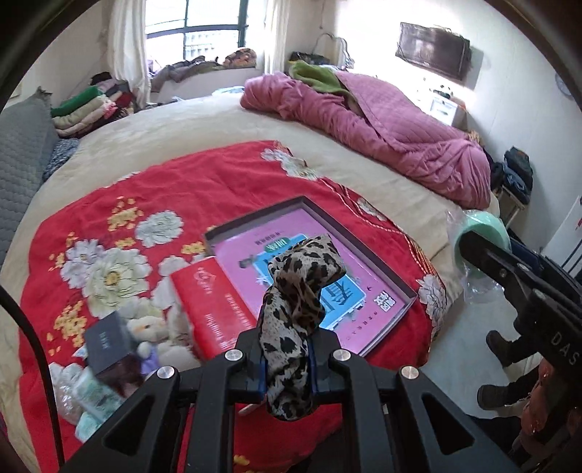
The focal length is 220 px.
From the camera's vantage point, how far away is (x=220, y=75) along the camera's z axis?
2070mm

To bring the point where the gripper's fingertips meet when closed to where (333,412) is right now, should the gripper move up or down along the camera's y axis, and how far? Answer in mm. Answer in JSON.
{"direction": "down", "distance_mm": 171}

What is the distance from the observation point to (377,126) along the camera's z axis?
70.0 cm

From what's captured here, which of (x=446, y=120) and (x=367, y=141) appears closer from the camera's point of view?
(x=367, y=141)

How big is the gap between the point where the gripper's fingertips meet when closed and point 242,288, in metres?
0.22

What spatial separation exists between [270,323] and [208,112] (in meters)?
1.30

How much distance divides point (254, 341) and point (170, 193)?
0.53 metres

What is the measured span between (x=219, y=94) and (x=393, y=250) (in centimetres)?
175.7

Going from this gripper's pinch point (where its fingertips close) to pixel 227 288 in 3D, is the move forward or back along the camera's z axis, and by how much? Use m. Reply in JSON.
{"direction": "forward", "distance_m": 0.117}

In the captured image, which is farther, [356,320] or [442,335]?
[442,335]

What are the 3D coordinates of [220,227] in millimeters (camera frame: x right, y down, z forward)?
(-122, -48, 383)

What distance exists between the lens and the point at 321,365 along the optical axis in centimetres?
7.3

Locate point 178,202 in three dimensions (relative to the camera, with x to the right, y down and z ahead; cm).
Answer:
(-26.1, -12.3, 47.0)

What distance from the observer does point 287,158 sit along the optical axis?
0.62 metres

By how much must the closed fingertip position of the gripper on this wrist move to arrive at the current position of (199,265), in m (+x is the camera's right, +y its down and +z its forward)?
(-0.110, -0.021, 0.131)

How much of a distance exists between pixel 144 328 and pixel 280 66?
10.644 feet

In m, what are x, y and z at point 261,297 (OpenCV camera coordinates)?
(-0.041, 0.065, 0.331)

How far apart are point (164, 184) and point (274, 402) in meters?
0.59

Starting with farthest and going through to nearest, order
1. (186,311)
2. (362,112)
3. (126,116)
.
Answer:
1. (126,116)
2. (362,112)
3. (186,311)

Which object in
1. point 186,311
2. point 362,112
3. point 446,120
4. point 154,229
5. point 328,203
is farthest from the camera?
point 446,120

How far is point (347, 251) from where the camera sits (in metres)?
0.41

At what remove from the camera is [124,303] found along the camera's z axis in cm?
29.1

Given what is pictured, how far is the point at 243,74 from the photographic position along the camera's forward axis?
87.55 inches

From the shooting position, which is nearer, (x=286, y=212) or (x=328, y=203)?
(x=286, y=212)

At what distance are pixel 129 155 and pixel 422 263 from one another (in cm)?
102.0

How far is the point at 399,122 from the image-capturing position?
663 millimetres

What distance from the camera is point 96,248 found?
35.9 cm
